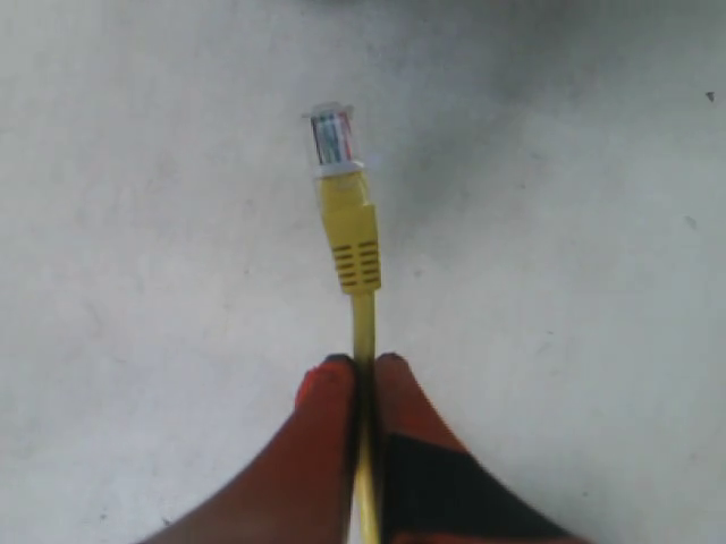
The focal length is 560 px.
Query: From the viewpoint of this shot, is the point at (x=261, y=456) under 6 cm away? True or false?
Result: false
Query: Depth of the point at (x=685, y=398) from the viewer?
Result: That's 18.0 cm.
Query: Need depth of the point at (x=719, y=73) from the camera.
Result: Approximately 17.5 cm.
Query: Find the distance between the point at (x=233, y=295) and the camera.
Result: The point at (x=233, y=295) sits about 15.8 cm away.
